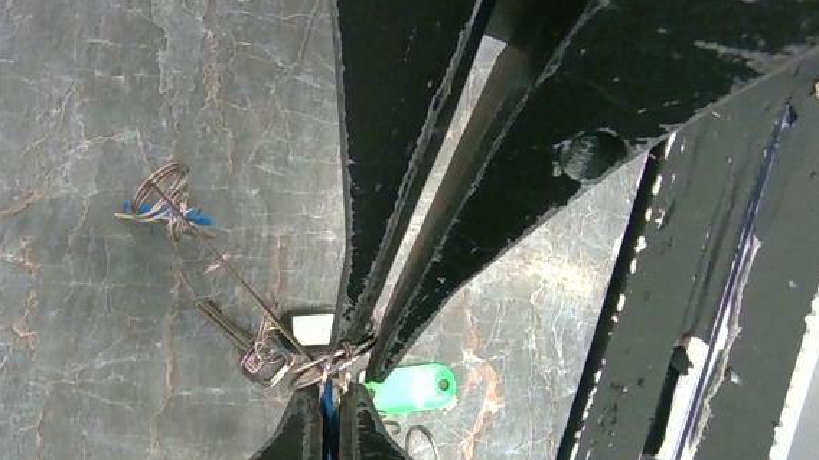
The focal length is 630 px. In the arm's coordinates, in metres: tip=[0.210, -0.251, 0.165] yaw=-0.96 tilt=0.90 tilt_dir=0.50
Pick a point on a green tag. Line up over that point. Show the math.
Green tag: pixel (418, 387)
Going straight down, the gripper lands at: (292, 358)
Gap right in the image ≈ 0.062 m
Gap up in the image ≈ -0.016 m
Image right, in the arm's axes = (cos(yaw), sin(yaw)) = (cos(-0.96), sin(-0.96)) = (0.574, -0.819)
Image up, in the arm's axes = (-sin(yaw), cos(yaw)) = (0.819, 0.574)
Move = gap right · image right + gap up · image up = 0.062 · (0.574, -0.819) + (-0.016) · (0.819, 0.574) = (0.022, -0.060) m
Goal = tip + move = (0.210, -0.251) + (0.022, -0.060) = (0.232, -0.311) m
Distance to move = √(0.022² + (-0.060)²) = 0.064 m
Already lined up (within 0.02 m)? 0.064 ≥ 0.02, so no
